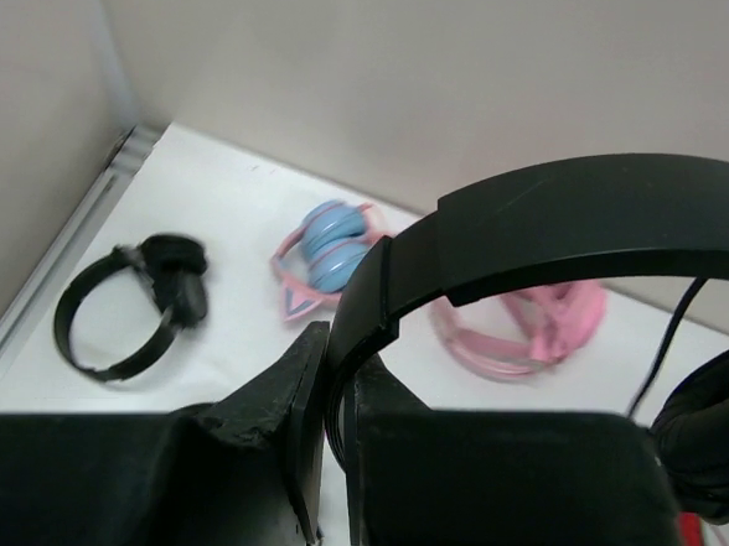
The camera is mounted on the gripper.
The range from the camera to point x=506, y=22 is 43.5 cm.
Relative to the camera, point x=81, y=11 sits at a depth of 51.9 cm.
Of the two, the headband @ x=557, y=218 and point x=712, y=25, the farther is point x=712, y=25.
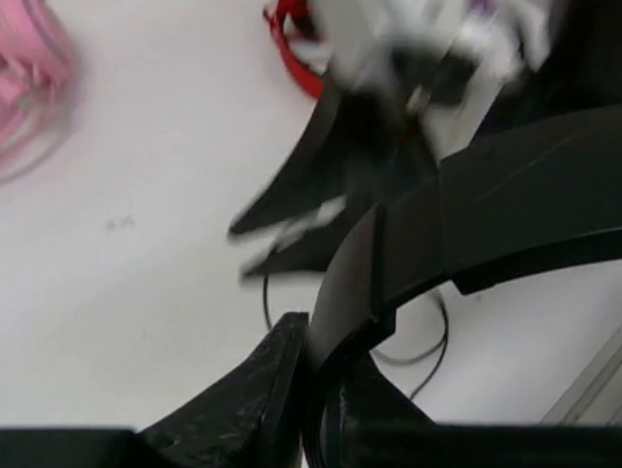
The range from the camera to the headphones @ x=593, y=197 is 7.3 cm.
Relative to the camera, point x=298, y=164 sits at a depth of 28.8 cm.
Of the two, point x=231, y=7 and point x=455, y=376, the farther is point x=231, y=7.
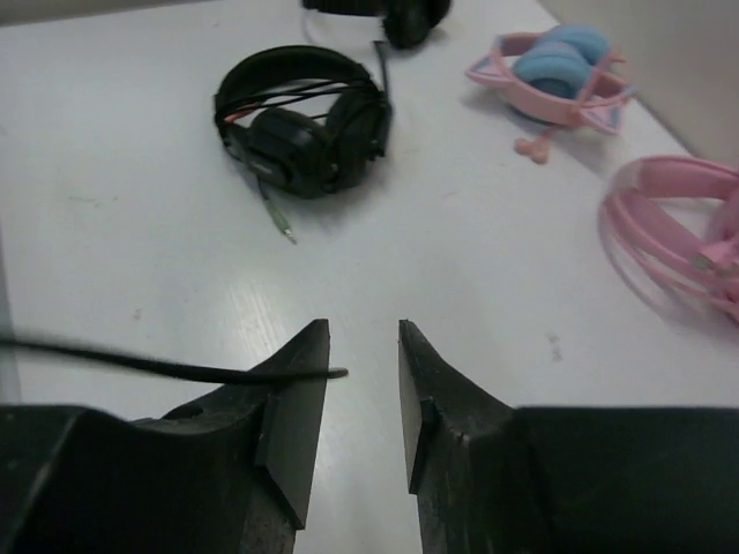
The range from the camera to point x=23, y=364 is 31.9 cm.
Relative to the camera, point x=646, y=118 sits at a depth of 55.6 cm.
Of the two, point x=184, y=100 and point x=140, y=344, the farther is point x=184, y=100.
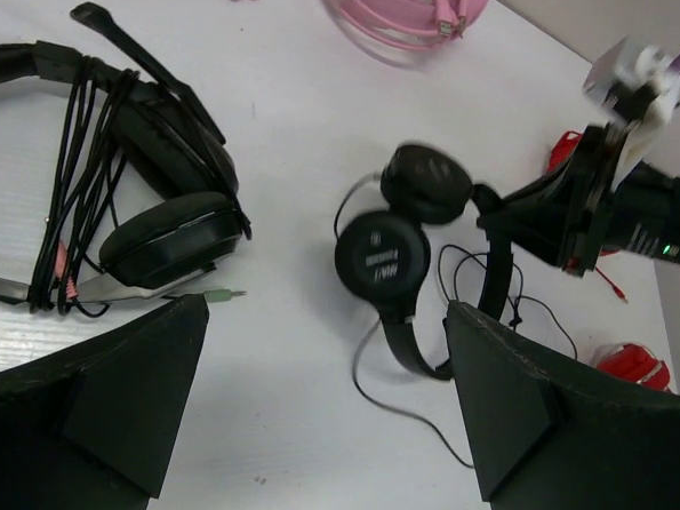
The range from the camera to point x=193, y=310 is 14.2 cm.
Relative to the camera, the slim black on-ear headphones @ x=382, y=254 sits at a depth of 30.8 cm.
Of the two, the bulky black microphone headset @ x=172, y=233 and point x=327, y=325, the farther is point x=327, y=325.
